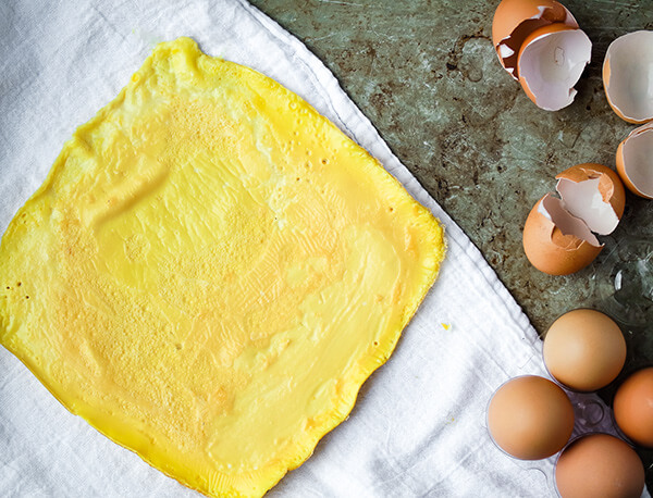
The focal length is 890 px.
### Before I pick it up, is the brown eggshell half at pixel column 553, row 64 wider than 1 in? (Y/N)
Y

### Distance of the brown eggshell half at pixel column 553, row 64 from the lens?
18.7 in

